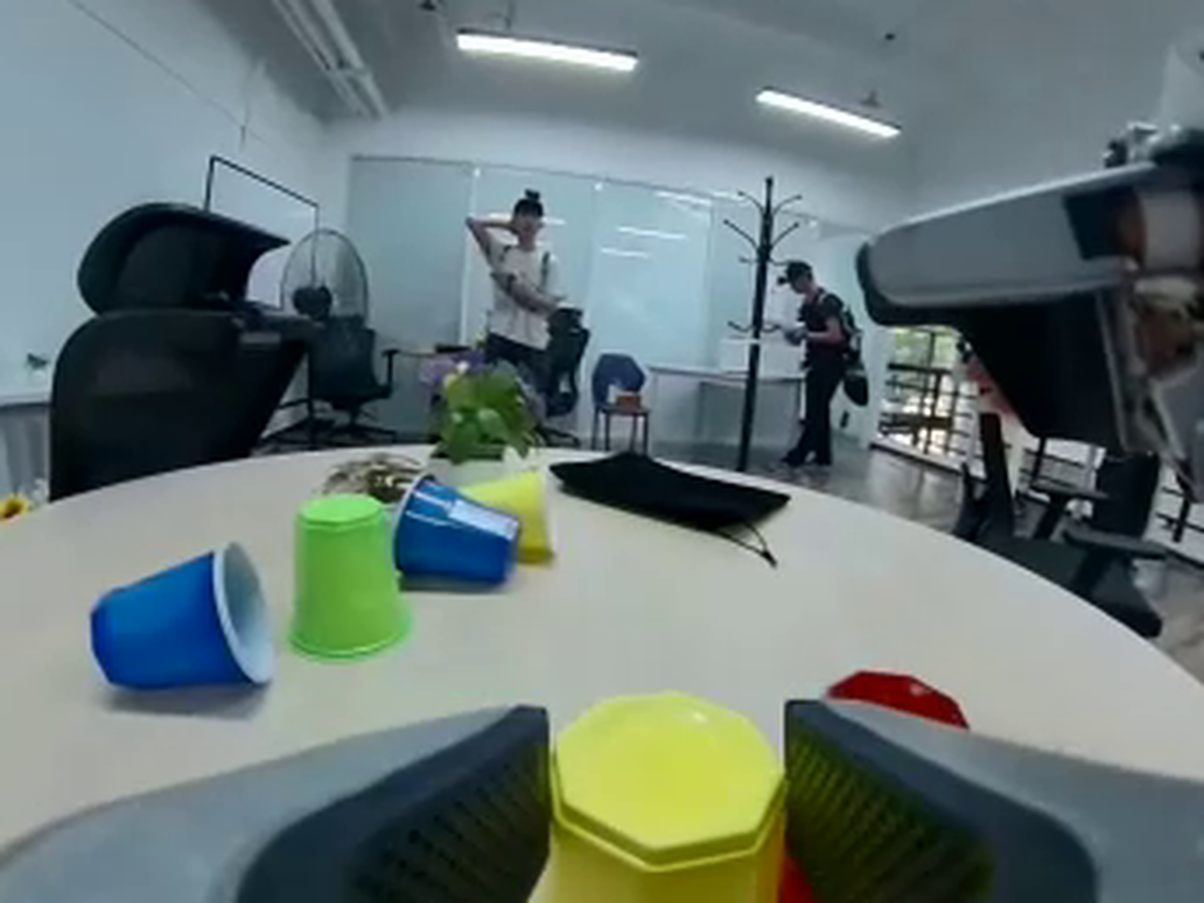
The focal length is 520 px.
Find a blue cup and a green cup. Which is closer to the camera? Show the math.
Blue cup: at (449, 537), depth ≈ 33.9 cm
Green cup: at (348, 610), depth ≈ 25.2 cm
Comparison: 25.2 < 33.9
Answer: green cup
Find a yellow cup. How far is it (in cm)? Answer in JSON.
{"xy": [519, 495], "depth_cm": 39.4}
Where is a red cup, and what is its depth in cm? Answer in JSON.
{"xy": [862, 687], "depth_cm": 15.9}
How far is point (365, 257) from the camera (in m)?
4.055
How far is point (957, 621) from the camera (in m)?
0.364
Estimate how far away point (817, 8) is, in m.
3.421
